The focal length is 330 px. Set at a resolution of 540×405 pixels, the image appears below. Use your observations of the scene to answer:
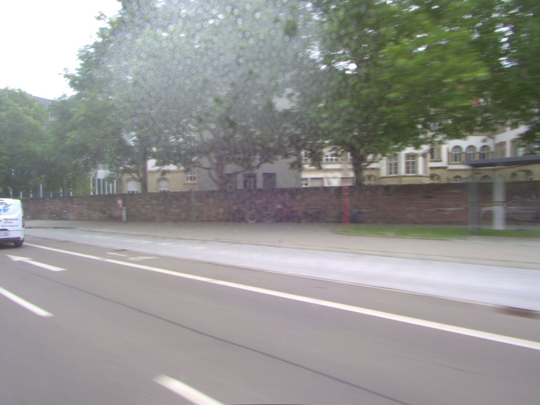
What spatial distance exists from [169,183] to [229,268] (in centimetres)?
4189

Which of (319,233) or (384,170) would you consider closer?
(319,233)

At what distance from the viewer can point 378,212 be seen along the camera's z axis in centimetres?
1981

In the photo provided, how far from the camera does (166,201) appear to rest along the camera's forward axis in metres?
25.9

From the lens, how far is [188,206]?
2493 centimetres

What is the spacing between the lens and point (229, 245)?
42.8 feet

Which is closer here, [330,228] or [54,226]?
[330,228]

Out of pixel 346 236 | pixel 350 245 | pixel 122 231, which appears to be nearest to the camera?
pixel 350 245

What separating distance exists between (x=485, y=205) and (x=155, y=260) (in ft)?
56.9

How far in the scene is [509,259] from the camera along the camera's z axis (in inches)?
313

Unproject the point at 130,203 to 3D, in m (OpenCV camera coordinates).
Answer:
(-11.74, 0.09, 27.76)

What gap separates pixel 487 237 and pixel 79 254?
47.7 ft

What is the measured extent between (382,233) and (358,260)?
17.0ft

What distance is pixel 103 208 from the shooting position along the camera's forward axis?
1160 inches

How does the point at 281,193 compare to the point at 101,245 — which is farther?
the point at 281,193

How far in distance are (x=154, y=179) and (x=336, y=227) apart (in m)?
37.1

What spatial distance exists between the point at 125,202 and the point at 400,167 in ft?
115

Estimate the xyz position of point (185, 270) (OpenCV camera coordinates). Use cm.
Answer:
(-217, 167, 843)

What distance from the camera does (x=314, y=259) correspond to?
9603 mm

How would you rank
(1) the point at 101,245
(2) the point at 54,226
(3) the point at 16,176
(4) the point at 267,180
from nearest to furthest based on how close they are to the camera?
(1) the point at 101,245 → (2) the point at 54,226 → (4) the point at 267,180 → (3) the point at 16,176

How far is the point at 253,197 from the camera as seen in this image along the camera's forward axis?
22722 millimetres

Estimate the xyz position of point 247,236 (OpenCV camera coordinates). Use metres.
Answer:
(-0.97, 1.43, 14.55)

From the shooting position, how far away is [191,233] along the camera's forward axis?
1649cm
